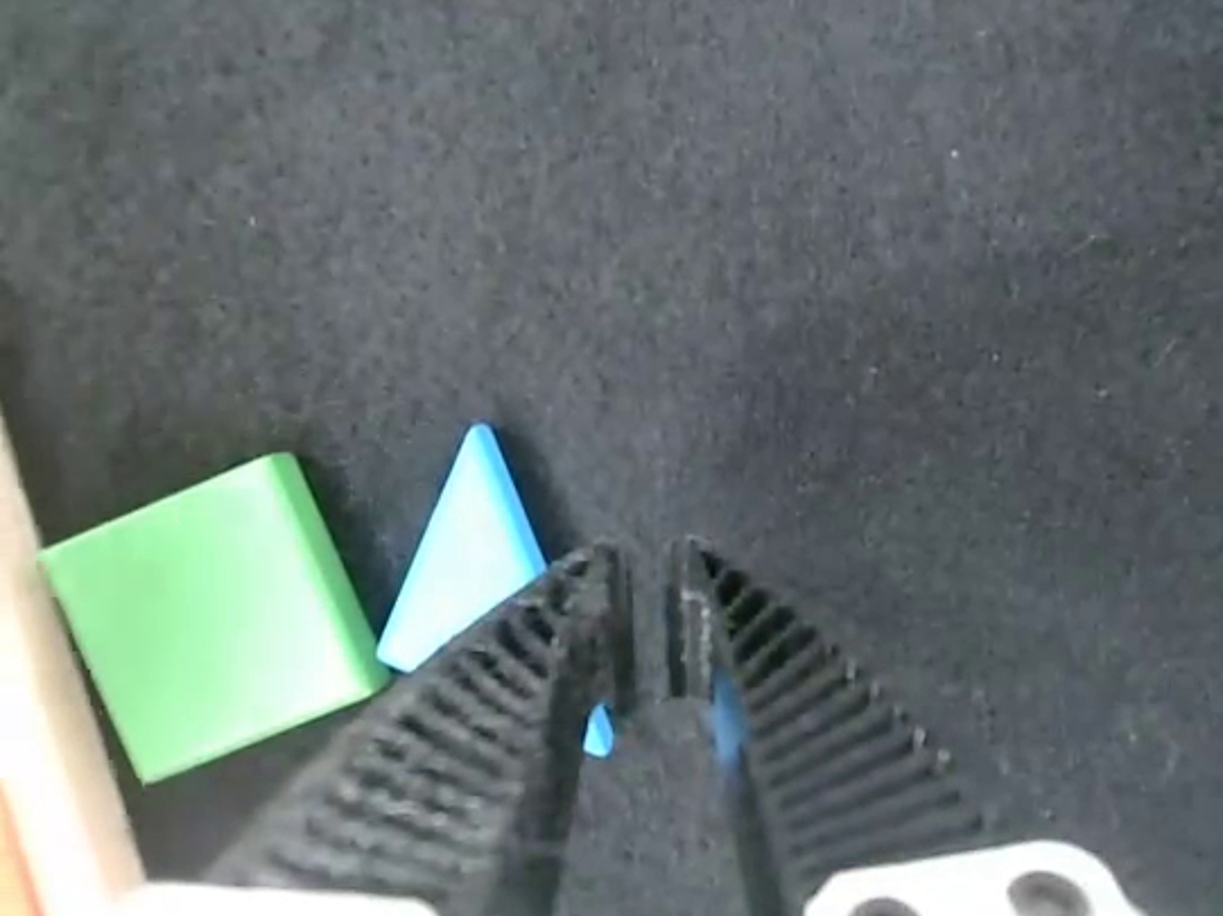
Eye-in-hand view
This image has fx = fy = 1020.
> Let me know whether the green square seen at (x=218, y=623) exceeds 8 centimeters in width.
no
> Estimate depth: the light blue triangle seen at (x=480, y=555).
The camera is 14.1 centimeters from the light blue triangle seen at (x=480, y=555).
